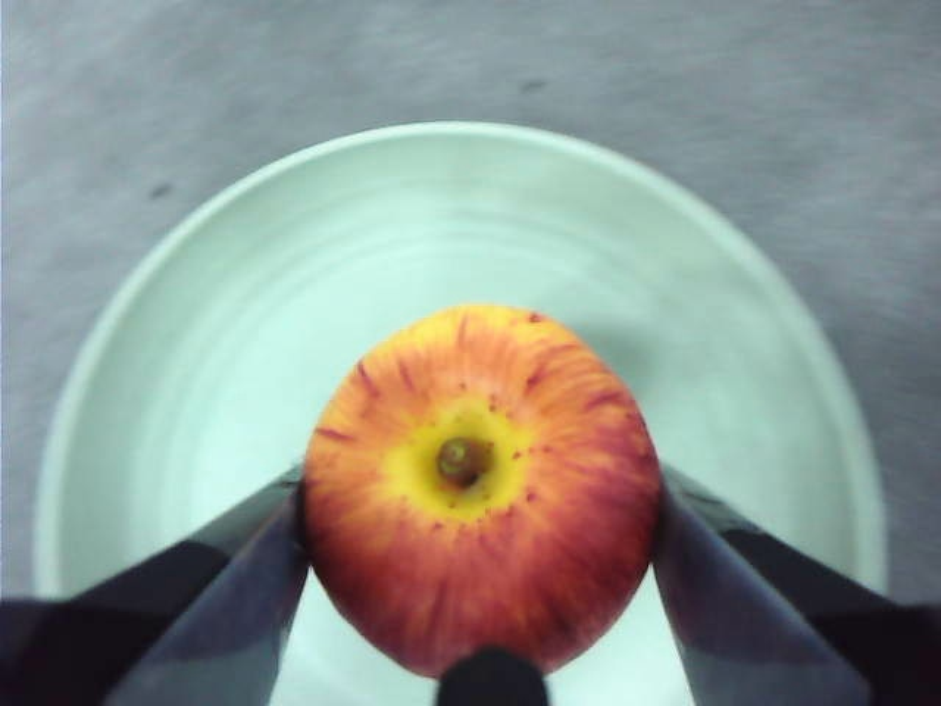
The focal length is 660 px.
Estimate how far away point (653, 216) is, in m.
0.190
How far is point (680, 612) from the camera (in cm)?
11.1
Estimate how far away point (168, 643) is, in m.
0.076
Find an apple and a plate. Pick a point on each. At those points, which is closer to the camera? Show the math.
Apple: pixel (481, 469), depth ≈ 11.2 cm
Plate: pixel (210, 366), depth ≈ 19.7 cm
Compare the depths: 11.2 < 19.7
Answer: apple
